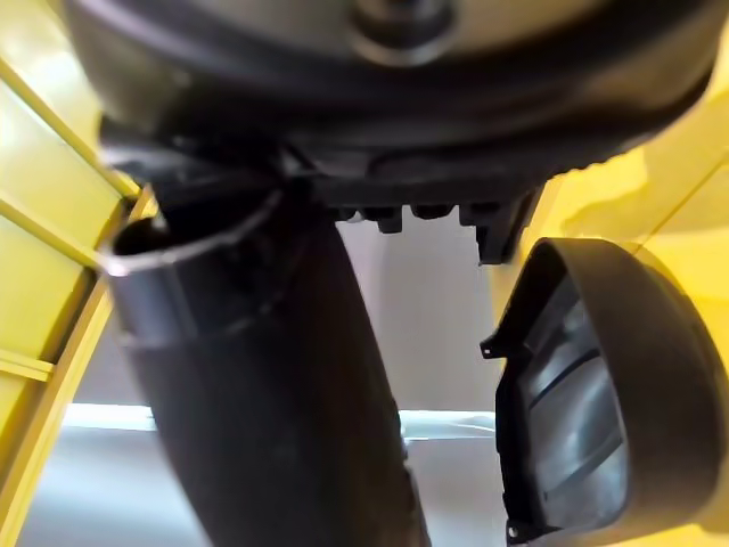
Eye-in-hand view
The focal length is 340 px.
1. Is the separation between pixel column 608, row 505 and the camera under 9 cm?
no
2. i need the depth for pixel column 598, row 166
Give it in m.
0.206 m
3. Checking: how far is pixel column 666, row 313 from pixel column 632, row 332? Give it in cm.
2.1 cm
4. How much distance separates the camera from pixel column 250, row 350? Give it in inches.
1.9 in
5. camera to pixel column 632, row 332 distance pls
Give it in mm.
128 mm
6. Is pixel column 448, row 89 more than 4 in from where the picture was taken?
no
